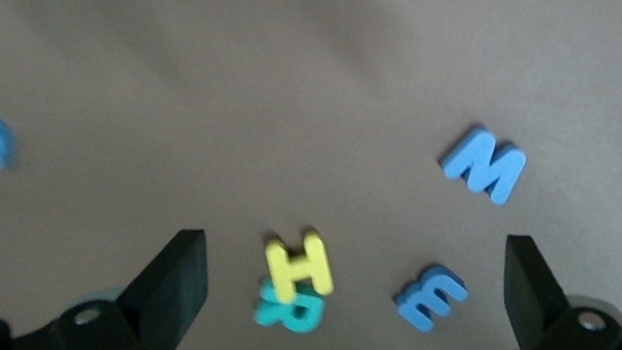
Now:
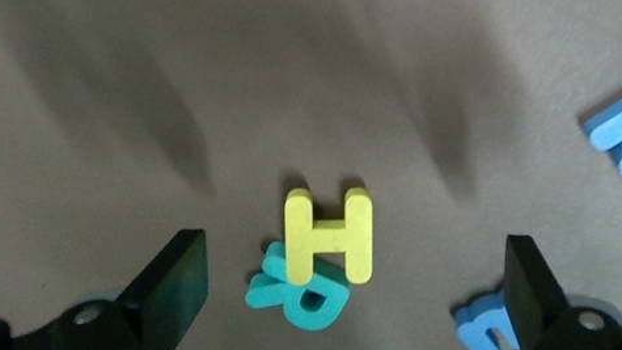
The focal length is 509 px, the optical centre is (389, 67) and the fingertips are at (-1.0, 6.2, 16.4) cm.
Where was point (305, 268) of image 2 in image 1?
[288, 291]
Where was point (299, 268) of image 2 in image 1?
[284, 291]
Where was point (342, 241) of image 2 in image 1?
[308, 268]
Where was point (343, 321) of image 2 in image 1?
[324, 321]
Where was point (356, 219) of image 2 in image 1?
[314, 252]
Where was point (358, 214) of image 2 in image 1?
[314, 249]
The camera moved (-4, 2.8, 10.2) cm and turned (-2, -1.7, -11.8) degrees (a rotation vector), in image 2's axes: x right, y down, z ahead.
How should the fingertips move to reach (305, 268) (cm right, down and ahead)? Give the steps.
Same point in image 1: (288, 291)
Lens distortion: too large to triangulate
Depth ≈ 17.8 cm
Right of the camera = (x − centre x) × depth ÷ focal length = (305 − 389) × 17.8 ÷ 509 = -2.9 cm
Down from the camera = (y − centre y) × depth ÷ focal length = (268 − 67) × 17.8 ÷ 509 = 7.0 cm
Offset = (right, down, depth) − fingertips = (-2.9, 7.0, 17.8) − (-1.0, 6.2, 16.4) = (-1.9, 0.8, 1.4) cm
Would closing now pinch that exact spot? maybe
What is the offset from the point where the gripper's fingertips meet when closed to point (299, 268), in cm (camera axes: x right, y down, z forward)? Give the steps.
Same point in image 1: (284, 291)
Lens distortion: small, but the parallax is too slight for a reliable depth
Depth ≈ 17.8 cm
Right of the camera = (x − centre x) × depth ÷ focal length = (299 − 389) × 17.8 ÷ 509 = -3.1 cm
Down from the camera = (y − centre y) × depth ÷ focal length = (268 − 67) × 17.8 ÷ 509 = 7.0 cm
Offset = (right, down, depth) − fingertips = (-3.1, 7.0, 17.8) − (-1.0, 6.2, 16.4) = (-2.1, 0.8, 1.4) cm
Would closing now pinch that exact spot? maybe
